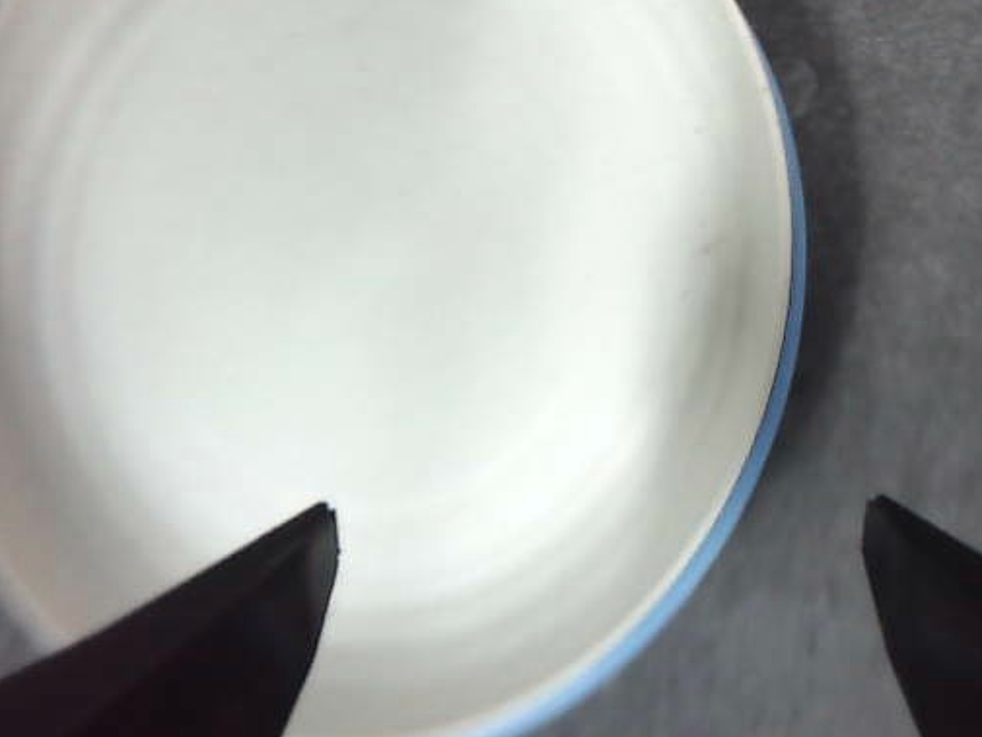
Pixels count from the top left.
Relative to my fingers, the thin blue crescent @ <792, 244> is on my right.
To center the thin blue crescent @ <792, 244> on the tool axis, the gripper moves 3.6 cm to the right and 2.5 cm up.
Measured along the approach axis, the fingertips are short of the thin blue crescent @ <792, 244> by 5.7 cm.
